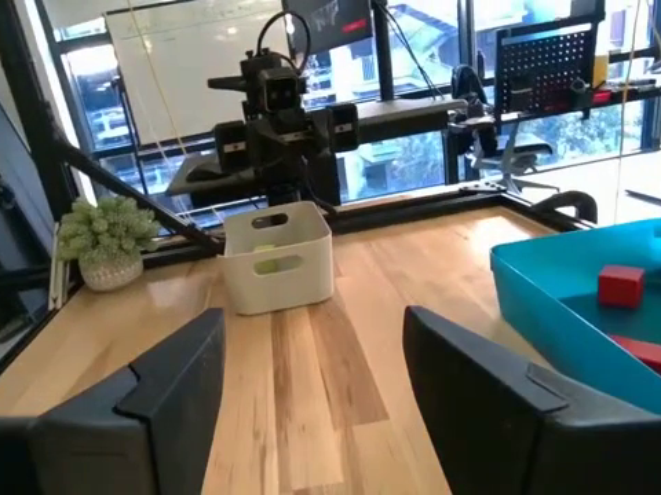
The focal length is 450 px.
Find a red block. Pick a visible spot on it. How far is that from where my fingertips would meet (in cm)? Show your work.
Where the fingertips would meet: pixel (319, 325), depth ≈ 10.9 cm
Red block: pixel (621, 279), depth ≈ 41.0 cm
Ahead = object depth - fingertip depth = 41.0 - 10.9 = 30.1 cm
Right of the fingertips ≈ 31.0 cm
Down from the fingertips ≈ 1.0 cm
Straight-line distance = √(ahead² + right² + down²) = √(30.1² + 31.0² + 1.0²) = 43.2 cm
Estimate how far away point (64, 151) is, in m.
0.699
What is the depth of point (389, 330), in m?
0.457
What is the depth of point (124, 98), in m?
3.475
